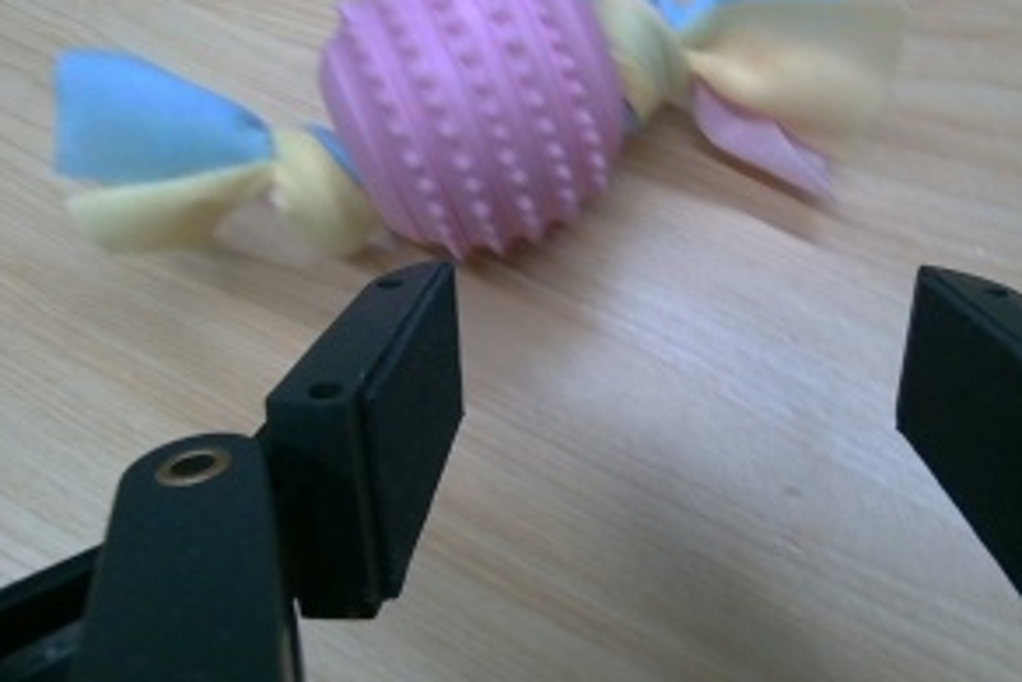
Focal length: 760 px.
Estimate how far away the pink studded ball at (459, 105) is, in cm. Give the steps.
Actual size ≈ 4.9 cm
Endpoints: (350, 160), (601, 35)
Size in pixels = √((601 − 350)² + (160 − 35)²) = 280 px
Depth = focal length × actual size / size in pixels = 760 × 4.9 / 280 = 13.3 cm
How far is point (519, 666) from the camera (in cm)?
12.6
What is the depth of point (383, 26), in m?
0.128
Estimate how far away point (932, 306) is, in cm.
9.4
